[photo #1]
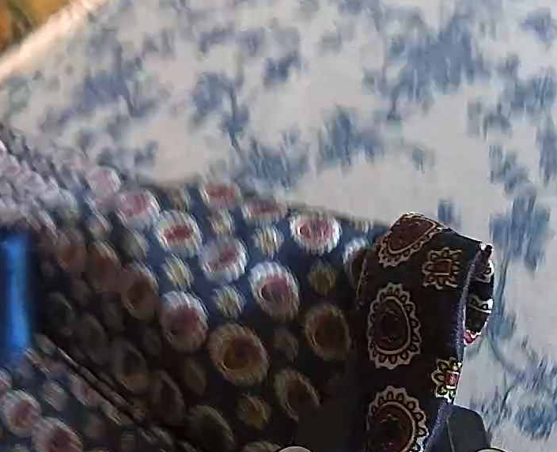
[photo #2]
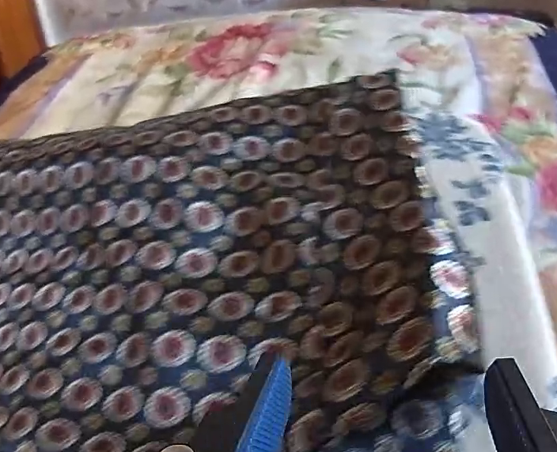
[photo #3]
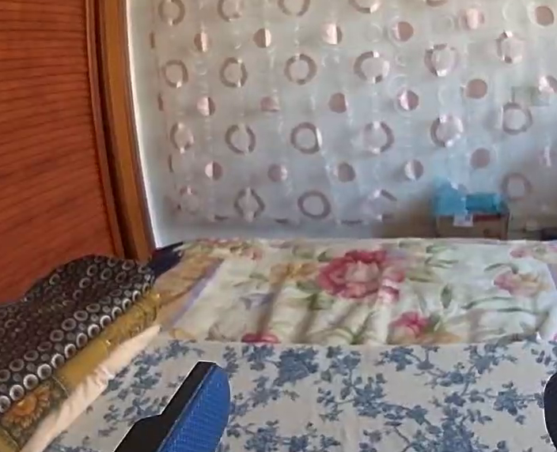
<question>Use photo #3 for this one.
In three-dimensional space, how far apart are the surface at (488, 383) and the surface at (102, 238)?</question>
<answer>About 1275 millimetres</answer>
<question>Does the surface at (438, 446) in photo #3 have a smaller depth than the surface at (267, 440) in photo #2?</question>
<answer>No</answer>
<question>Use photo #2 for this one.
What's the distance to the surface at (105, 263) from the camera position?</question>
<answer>About 218 millimetres</answer>
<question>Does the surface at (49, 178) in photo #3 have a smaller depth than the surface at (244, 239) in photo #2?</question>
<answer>No</answer>
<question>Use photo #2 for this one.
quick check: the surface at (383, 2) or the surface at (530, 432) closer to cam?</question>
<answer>The surface at (530, 432)</answer>
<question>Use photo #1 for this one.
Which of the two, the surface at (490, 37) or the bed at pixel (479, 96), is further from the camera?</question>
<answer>The surface at (490, 37)</answer>
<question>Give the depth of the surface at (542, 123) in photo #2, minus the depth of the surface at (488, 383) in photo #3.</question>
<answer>310 millimetres</answer>
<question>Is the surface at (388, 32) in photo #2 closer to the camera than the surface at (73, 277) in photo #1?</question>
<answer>No</answer>
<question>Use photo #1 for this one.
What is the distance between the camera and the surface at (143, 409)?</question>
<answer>About 135 millimetres</answer>
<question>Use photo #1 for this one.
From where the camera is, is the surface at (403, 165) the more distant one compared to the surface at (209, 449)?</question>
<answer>Yes</answer>
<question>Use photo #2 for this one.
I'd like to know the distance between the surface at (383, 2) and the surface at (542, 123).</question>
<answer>About 1045 millimetres</answer>
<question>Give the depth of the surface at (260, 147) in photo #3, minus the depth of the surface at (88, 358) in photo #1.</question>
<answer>2150 millimetres</answer>
